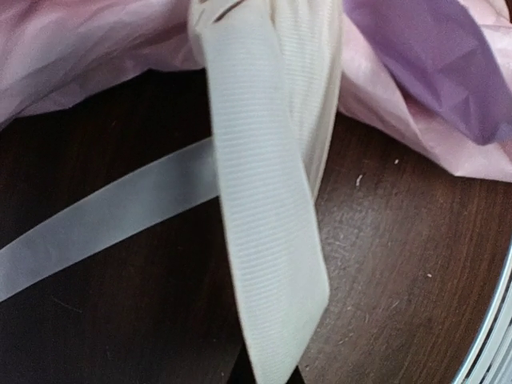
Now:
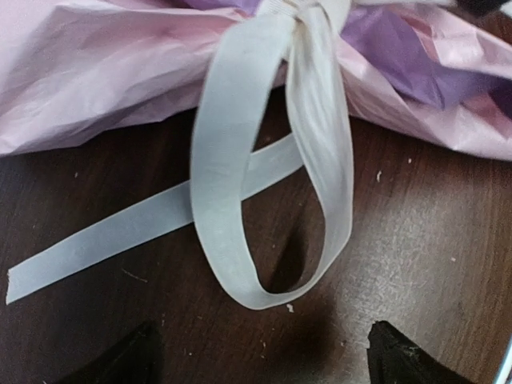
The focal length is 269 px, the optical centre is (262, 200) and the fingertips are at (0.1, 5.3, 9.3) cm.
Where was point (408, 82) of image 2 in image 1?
[435, 91]
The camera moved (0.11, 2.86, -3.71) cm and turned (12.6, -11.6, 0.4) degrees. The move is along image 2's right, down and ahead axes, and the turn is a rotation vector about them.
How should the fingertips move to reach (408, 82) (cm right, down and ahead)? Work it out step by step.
In image 1: (435, 91)
Lens distortion: noticeable, but triangulation still works here
With the camera's turn undone = (435, 91) rotated by (-12.6, 11.6, -0.4) degrees = (508, 142)
Parallax in x = 508 - 408 = 100 px
Pixels from centre = 508 - 262 = 246 px
Depth = (focal length * move right - pixels from centre * move ahead) / parallax = (269 * 0.11 - 246 * (-3.71)) / 100 = (29.59 - (-912.66)) / 100 = 942.25 / 100 = 9.4 cm
Right of the camera: about 6.1 cm
Down from the camera: about -5.0 cm
Offset = (right, down, depth) - fingertips = (6.1, -5.0, 9.4) - (0.1, 5.3, 9.3) = (6.0, -10.3, 0.1) cm
Between the fingers? no
